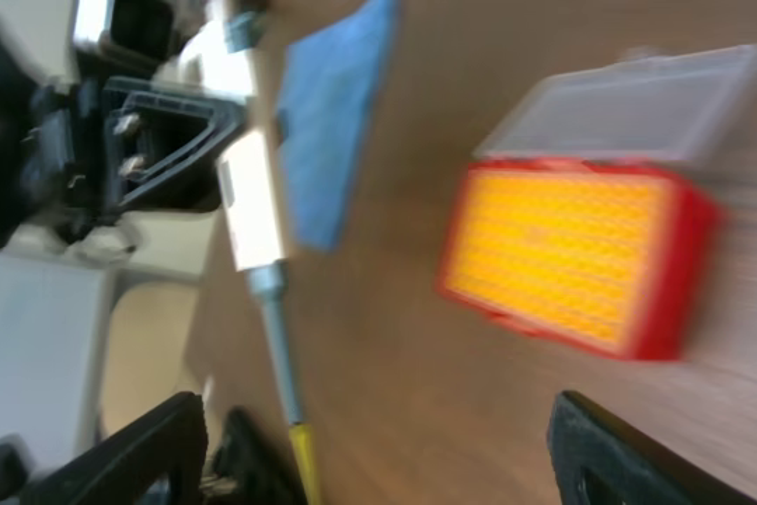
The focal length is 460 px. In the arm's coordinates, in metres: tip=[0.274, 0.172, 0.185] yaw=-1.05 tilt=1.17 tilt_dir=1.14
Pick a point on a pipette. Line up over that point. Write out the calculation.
Pipette: pixel (260, 211)
Where the gripper would land: (729, 419)
Error right in the picture ≈ -0.120 m
Error up in the picture ≈ 0.093 m
Picture right, in the arm's axes = (cos(yaw), sin(yaw)) = (cos(-1.05), sin(-1.05)) = (0.498, -0.867)
Picture up, in the arm's axes = (-sin(yaw), cos(yaw)) = (0.867, 0.498)
Move = error right × picture right + error up × picture up = -0.120 × (0.498, -0.867) + 0.093 × (0.867, 0.498) = (0.021, 0.150) m
Goal = tip + move = (0.274, 0.172) + (0.021, 0.150) = (0.295, 0.322) m
Length of the move = √(0.021² + 0.150²) = 0.151 m
Lined up before moving (within 0.02 m)? 0.151 ≥ 0.02, so no
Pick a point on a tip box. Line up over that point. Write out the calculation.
Tip box: pixel (568, 253)
Where the gripper would land: (729, 419)
Error right in the picture ≈ -0.037 m
Error up in the picture ≈ 0.079 m
Picture right, in the arm's axes = (cos(yaw), sin(yaw)) = (cos(-1.05), sin(-1.05)) = (0.498, -0.867)
Picture up, in the arm's axes = (-sin(yaw), cos(yaw)) = (0.867, 0.498)
Move = error right × picture right + error up × picture up = -0.037 × (0.498, -0.867) + 0.079 × (0.867, 0.498) = (0.050, 0.071) m
Goal = tip + move = (0.274, 0.172) + (0.050, 0.071) = (0.324, 0.243) m
Length of the move = √(0.050² + 0.071²) = 0.087 m
Lined up before moving (within 0.02 m)? 0.087 ≥ 0.02, so no
